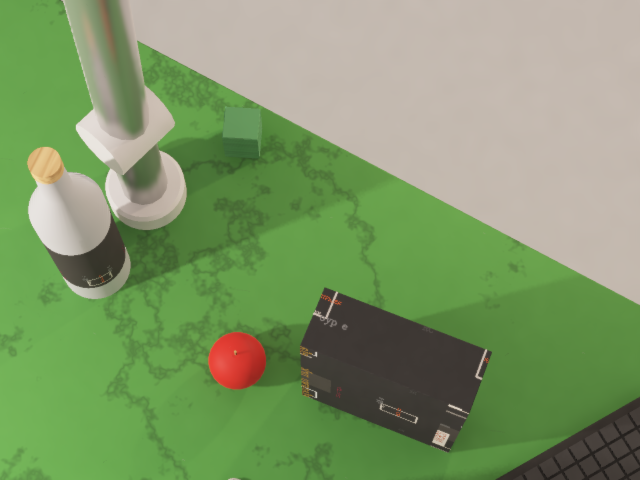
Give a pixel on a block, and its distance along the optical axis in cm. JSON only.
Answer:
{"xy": [242, 132], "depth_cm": 146.2}

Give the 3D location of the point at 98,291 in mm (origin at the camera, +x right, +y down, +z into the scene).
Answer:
(-243, 57, 1430)

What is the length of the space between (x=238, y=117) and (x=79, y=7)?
0.467 m

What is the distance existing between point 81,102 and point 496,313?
1.780 feet

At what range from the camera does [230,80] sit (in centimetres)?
258.3

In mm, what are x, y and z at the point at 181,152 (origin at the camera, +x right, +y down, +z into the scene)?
(-161, -102, 1513)

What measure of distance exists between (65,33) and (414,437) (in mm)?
637

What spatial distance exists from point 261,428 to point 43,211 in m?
0.343

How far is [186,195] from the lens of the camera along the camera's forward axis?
1490mm

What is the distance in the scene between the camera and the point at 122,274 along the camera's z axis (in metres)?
1.436

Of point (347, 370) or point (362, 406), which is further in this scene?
point (362, 406)

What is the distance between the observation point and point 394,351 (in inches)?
48.01

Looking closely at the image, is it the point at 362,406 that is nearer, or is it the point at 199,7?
the point at 362,406

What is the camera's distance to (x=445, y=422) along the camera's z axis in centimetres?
127.4

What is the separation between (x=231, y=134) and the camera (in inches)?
57.53

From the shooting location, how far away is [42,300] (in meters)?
1.453

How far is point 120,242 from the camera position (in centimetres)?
139.1

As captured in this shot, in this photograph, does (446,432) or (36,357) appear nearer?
(446,432)
